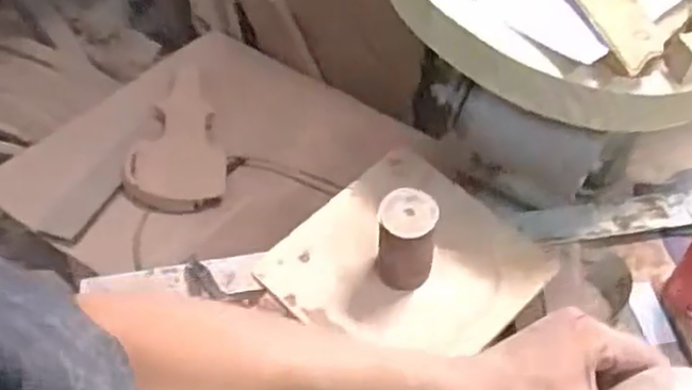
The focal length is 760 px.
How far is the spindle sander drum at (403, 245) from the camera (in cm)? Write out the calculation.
Endpoints: (412, 187), (397, 291)
True size ~ 8.8 cm
Size in pixels = sqrt((412 - 397)**2 + (291 - 187)**2) = 105 px
Distance from the camera = focal length * true size / size in pixels = 760 * 8.8 / 105 = 63.7 cm
